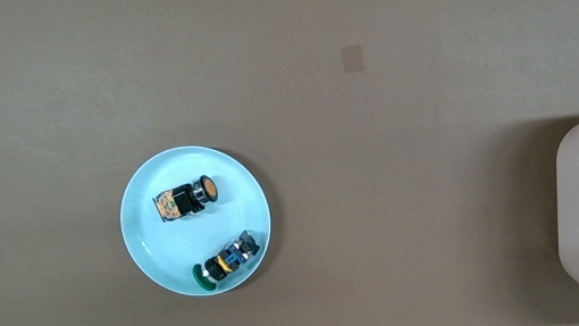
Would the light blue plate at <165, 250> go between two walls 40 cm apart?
yes
